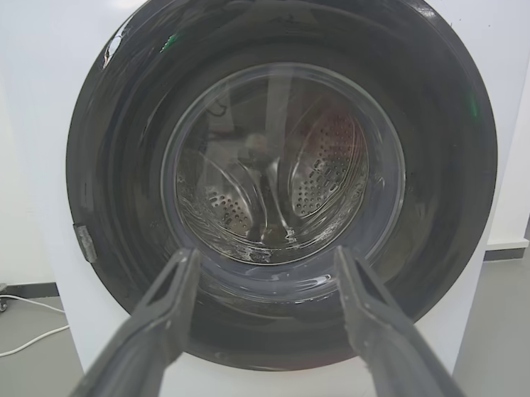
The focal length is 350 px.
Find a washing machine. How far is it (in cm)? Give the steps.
Position in the image: (258, 127)
Edge pixels: (40, 218), (488, 218)
Size in the image = 488 - 40 = 448 px
Actual size ~ 55.1 cm
Distance from the camera = focal length * actual size / size in the image = 350 * 55.1 / 448 = 43.0 cm
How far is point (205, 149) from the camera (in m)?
0.45
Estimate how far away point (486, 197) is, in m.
0.41
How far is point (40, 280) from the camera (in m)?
1.10
